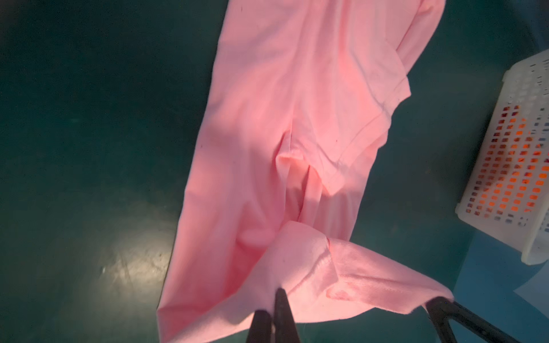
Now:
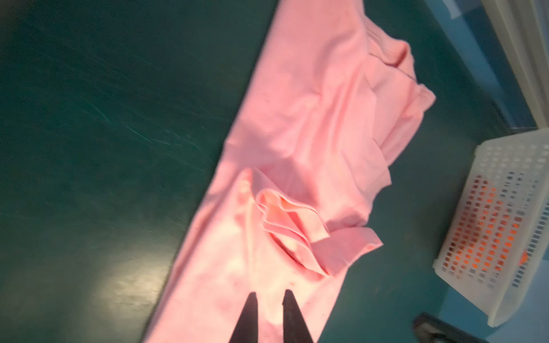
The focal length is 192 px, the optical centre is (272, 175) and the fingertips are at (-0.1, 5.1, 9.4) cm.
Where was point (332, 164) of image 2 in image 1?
[342, 65]
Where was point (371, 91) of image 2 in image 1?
out of view
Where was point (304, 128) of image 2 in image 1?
[305, 21]
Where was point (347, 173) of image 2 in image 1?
[360, 78]
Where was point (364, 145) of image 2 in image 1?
[376, 46]
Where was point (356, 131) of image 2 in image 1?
[365, 25]
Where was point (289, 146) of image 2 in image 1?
[290, 43]
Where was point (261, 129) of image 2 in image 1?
[254, 25]
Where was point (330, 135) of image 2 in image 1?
[336, 27]
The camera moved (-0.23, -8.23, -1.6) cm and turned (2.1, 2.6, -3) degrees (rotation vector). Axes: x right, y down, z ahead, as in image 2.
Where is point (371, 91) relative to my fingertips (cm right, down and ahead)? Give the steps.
In image 1: out of view, so can't triangulate
Depth by eye: about 21.8 cm
Right of the camera: about 11.2 cm
Down from the camera: about -9.0 cm
Offset = (right, down, depth) - fingertips = (11.2, -9.0, 21.8) - (-0.1, 5.1, 9.4) = (11.3, -14.1, 12.4) cm
Between the fingers? no
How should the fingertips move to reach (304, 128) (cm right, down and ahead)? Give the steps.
In image 1: (305, 21)
Lens distortion: small
Corrected for the turn = (305, 21) rotated by (-2.1, -2.6, 3) degrees = (303, 35)
Shift in y = 35 - 128 = -93 px
Pixels from centre = 35 - 175 = -140 px
Depth = (focal length * move down - pixels from centre * move ahead) / shift = (192 * (-8.23) - (-140) * (-1.6)) / (-93) = (-1580.16 - 224) / (-93) = -1804.16 / (-93) = 19.4 cm
Right of the camera: about 3.2 cm
Down from the camera: about -4.5 cm
Offset = (right, down, depth) - fingertips = (3.2, -4.5, 19.4) - (-0.1, 5.1, 9.4) = (3.3, -9.6, 10.0) cm
Between the fingers? no
